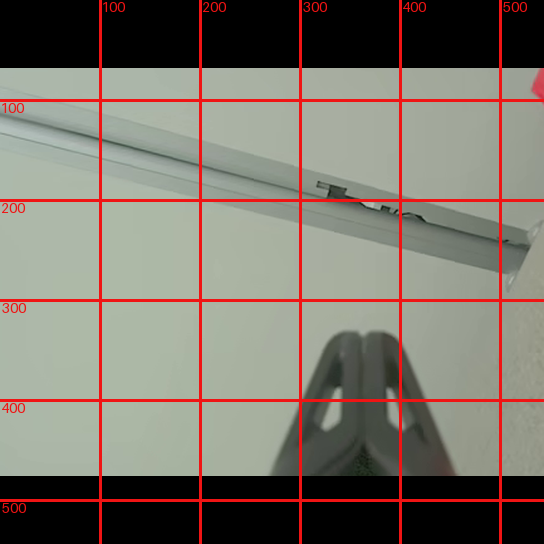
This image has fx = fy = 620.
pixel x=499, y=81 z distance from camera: 0.642 m.
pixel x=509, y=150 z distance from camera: 0.677 m.
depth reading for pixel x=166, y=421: 0.947 m.
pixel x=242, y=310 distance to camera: 0.830 m.
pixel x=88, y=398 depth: 0.944 m.
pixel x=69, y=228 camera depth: 0.802 m.
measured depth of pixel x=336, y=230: 0.756 m.
